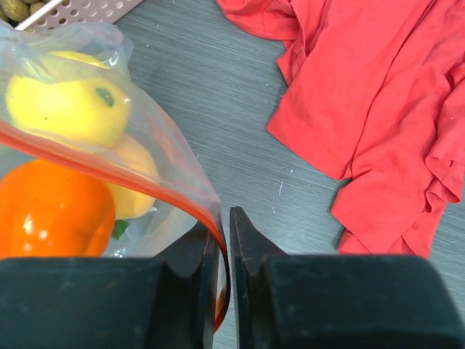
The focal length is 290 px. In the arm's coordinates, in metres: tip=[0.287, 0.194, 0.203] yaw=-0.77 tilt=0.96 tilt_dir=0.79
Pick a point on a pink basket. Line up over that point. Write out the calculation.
Pink basket: pixel (59, 12)
Spot straight below the gripper: (225, 206)
Error right in the picture ≈ -0.158 m
Error up in the picture ≈ 0.186 m
Picture right, in the arm's axes = (cos(yaw), sin(yaw)) = (cos(-0.77), sin(-0.77)) = (0.718, -0.696)
Picture up, in the arm's axes = (-sin(yaw), cos(yaw)) = (0.696, 0.718)
Move = error right * picture right + error up * picture up = -0.158 * (0.718, -0.696) + 0.186 * (0.696, 0.718) = (0.016, 0.244) m
Target = tip + move = (0.287, 0.194) + (0.016, 0.244) = (0.303, 0.438) m
Length of the move = sqrt(0.016^2 + 0.244^2) = 0.245 m
Lined up before moving (within 0.02 m)? 0.245 >= 0.02, so no
